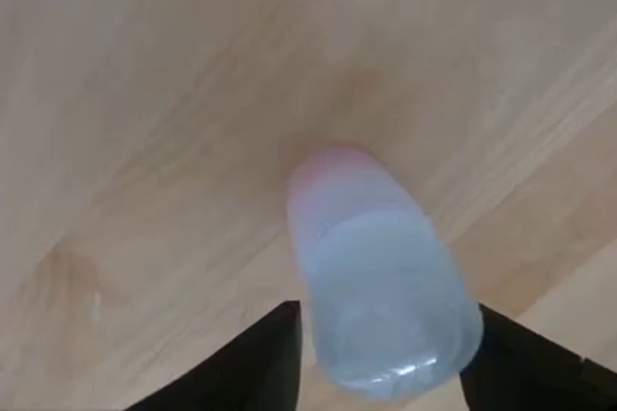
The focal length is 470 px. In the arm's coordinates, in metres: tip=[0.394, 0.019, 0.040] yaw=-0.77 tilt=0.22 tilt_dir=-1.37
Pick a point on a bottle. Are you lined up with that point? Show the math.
Bottle: pixel (397, 316)
Where the gripper would land: (337, 229)
Error right in the image ≈ -0.004 m
Error up in the image ≈ 0.020 m (measured parallel to the ground, though from here the point appears below the landing spot)
Image right, in the arm's axes = (cos(yaw), sin(yaw)) = (cos(-0.77), sin(-0.77)) = (0.718, -0.696)
Image up, in the arm's axes = (-sin(yaw), cos(yaw)) = (0.696, 0.718)
Move = error right × image right + error up × image up = -0.004 × (0.718, -0.696) + 0.020 × (0.696, 0.718) = (0.011, 0.017) m
New position = tip + move = (0.394, 0.019) + (0.011, 0.017) = (0.405, 0.036) m
Length of the move = √(0.011² + 0.017²) = 0.02025 m
Lined up (within 0.02 m)? 0.02025 ≥ 0.02, so no
